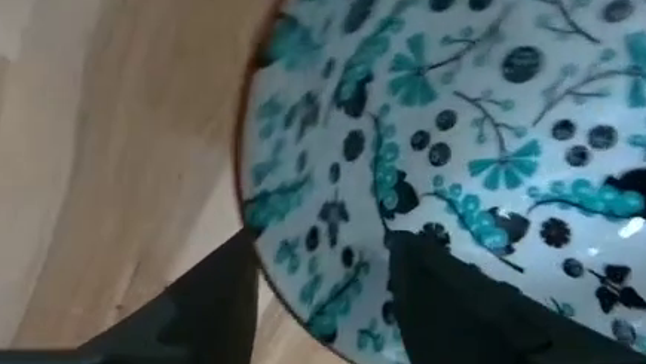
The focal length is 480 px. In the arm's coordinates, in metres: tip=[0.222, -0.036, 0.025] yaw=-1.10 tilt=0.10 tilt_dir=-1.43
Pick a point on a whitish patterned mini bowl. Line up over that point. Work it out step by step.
Whitish patterned mini bowl: pixel (504, 94)
Going straight down, the gripper lands at: (333, 255)
Gap right in the picture ≈ 0.044 m
Gap up in the picture ≈ 0.033 m
Picture right, in the arm's axes = (cos(yaw), sin(yaw)) = (cos(-1.10), sin(-1.10)) = (0.454, -0.891)
Picture up, in the arm's axes = (-sin(yaw), cos(yaw)) = (0.891, 0.454)
Move = gap right × picture right + gap up × picture up = 0.044 × (0.454, -0.891) + 0.033 × (0.891, 0.454) = (0.049, -0.024) m
Target = tip + move = (0.222, -0.036) + (0.049, -0.024) = (0.271, -0.060) m
Distance to move = √(0.049² + (-0.024)²) = 0.055 m
Lined up before moving (within 0.02 m)? 0.055 ≥ 0.02, so no
